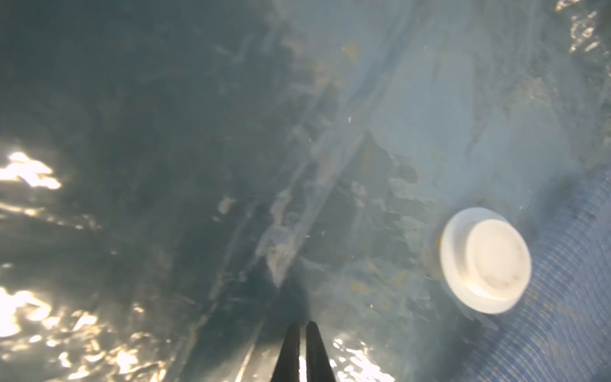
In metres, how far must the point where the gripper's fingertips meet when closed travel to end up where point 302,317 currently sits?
0.003

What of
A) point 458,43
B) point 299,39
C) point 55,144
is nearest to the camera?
point 55,144

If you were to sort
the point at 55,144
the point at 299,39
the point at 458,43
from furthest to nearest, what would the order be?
the point at 458,43, the point at 299,39, the point at 55,144

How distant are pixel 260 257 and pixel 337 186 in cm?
4.5

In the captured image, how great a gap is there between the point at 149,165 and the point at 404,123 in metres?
0.11

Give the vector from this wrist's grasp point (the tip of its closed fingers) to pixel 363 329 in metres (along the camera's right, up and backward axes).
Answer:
(0.030, -0.013, -0.011)

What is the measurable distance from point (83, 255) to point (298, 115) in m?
0.09

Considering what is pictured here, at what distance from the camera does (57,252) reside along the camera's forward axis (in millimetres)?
69

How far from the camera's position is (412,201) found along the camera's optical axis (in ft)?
0.36

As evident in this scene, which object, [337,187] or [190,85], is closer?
[190,85]

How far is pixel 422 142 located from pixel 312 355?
4.08 inches

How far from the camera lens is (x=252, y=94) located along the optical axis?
0.273 ft

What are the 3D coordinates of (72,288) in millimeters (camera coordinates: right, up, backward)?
(-77, -30, -71)

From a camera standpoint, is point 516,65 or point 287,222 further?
point 516,65

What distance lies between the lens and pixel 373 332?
10.7cm

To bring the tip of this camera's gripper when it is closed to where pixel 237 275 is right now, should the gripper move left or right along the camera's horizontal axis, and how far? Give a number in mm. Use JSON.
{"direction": "left", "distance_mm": 27}

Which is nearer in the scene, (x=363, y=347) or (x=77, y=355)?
(x=77, y=355)

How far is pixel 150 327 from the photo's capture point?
0.08 metres

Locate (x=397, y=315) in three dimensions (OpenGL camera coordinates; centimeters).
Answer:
(4.9, -6.0, -11.2)

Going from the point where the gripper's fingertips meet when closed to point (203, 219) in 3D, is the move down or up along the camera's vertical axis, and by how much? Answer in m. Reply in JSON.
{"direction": "up", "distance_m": 0.041}

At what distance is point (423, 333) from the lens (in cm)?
11.7

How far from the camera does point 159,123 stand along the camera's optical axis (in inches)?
2.89

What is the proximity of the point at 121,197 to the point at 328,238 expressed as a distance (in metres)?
0.08

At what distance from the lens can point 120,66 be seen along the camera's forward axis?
0.07 meters

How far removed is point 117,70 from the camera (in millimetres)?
70

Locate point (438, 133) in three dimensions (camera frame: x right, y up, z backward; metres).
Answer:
(0.073, 0.030, -0.114)

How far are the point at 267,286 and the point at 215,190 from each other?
43 mm
